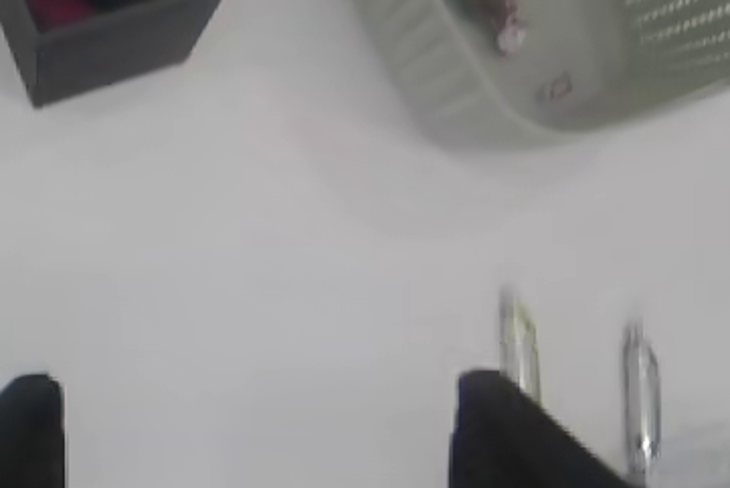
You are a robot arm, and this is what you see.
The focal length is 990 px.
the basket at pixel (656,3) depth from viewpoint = 0.465 meters
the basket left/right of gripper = right
